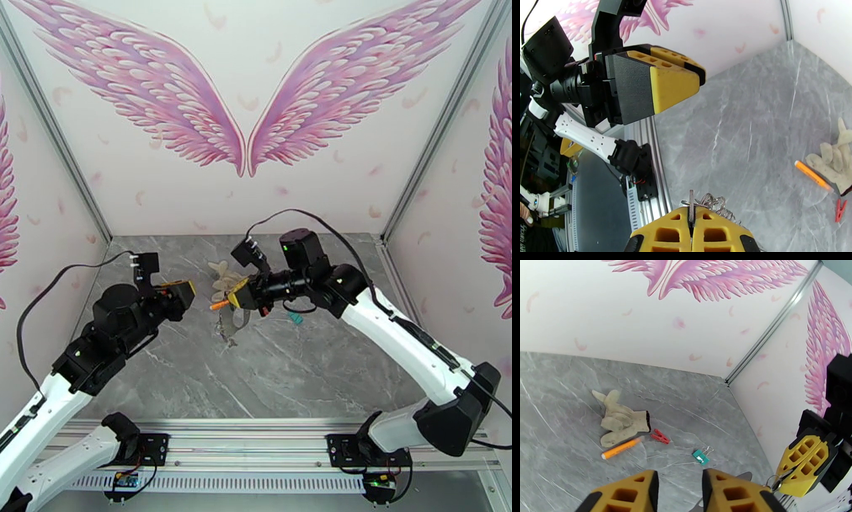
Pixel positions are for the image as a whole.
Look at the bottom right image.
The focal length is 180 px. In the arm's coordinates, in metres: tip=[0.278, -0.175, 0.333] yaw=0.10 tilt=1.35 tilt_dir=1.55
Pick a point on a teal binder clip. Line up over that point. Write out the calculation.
Teal binder clip: at (700, 457)
Going straight down, the gripper lands at: (610, 509)
Offset right in the picture ≈ 0.238 m
Offset up in the picture ≈ 0.201 m
Picture right, in the arm's axes = (cos(yaw), sin(yaw)) = (cos(0.10), sin(0.10)) = (0.995, 0.100)
Picture up, in the arm's axes = (-sin(yaw), cos(yaw)) = (-0.100, 0.995)
Move = offset right × picture right + offset up × picture up = 0.238 × (0.995, 0.100) + 0.201 × (-0.100, 0.995) = (0.217, 0.224) m
Target = tip + move = (0.278, -0.175) + (0.217, 0.224) = (0.495, 0.049) m
Distance to move = √(0.217² + 0.224²) = 0.312 m
Lined up to begin with (within 0.02 m)? 0.312 ≥ 0.02, so no
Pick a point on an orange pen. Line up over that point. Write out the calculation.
Orange pen: at (621, 447)
Going straight down, the gripper lands at: (610, 509)
Offset right in the picture ≈ 0.000 m
Offset up in the picture ≈ 0.164 m
Picture right, in the arm's axes = (cos(yaw), sin(yaw)) = (cos(0.10), sin(0.10)) = (0.995, 0.100)
Picture up, in the arm's axes = (-sin(yaw), cos(yaw)) = (-0.100, 0.995)
Move = offset right × picture right + offset up × picture up = 0.000 × (0.995, 0.100) + 0.164 × (-0.100, 0.995) = (-0.016, 0.163) m
Target = tip + move = (0.278, -0.175) + (-0.016, 0.163) = (0.262, -0.012) m
Distance to move = √((-0.016)² + 0.163²) = 0.164 m
Lined up to begin with (within 0.02 m)? 0.164 ≥ 0.02, so no
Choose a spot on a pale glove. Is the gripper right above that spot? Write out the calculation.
Pale glove: at (619, 419)
Going straight down, the gripper lands at: (610, 509)
Offset right in the picture ≈ -0.024 m (measured in the arm's xy plane; from this camera angle, the point appears right of the landing spot)
Offset up in the picture ≈ 0.232 m
Picture right, in the arm's axes = (cos(yaw), sin(yaw)) = (cos(0.10), sin(0.10)) = (0.995, 0.100)
Picture up, in the arm's axes = (-sin(yaw), cos(yaw)) = (-0.100, 0.995)
Move = offset right × picture right + offset up × picture up = -0.024 × (0.995, 0.100) + 0.232 × (-0.100, 0.995) = (-0.047, 0.228) m
Target = tip + move = (0.278, -0.175) + (-0.047, 0.228) = (0.231, 0.053) m
Distance to move = √((-0.047)² + 0.228²) = 0.233 m
Lined up (within 0.02 m)? 0.233 ≥ 0.02, so no
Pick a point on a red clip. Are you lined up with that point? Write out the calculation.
Red clip: at (660, 436)
Going straight down, the gripper lands at: (610, 509)
Offset right in the picture ≈ 0.102 m
Offset up in the picture ≈ 0.236 m
Picture right, in the arm's axes = (cos(yaw), sin(yaw)) = (cos(0.10), sin(0.10)) = (0.995, 0.100)
Picture up, in the arm's axes = (-sin(yaw), cos(yaw)) = (-0.100, 0.995)
Move = offset right × picture right + offset up × picture up = 0.102 × (0.995, 0.100) + 0.236 × (-0.100, 0.995) = (0.078, 0.245) m
Target = tip + move = (0.278, -0.175) + (0.078, 0.245) = (0.356, 0.070) m
Distance to move = √(0.078² + 0.245²) = 0.257 m
Lined up (within 0.02 m)? 0.257 ≥ 0.02, so no
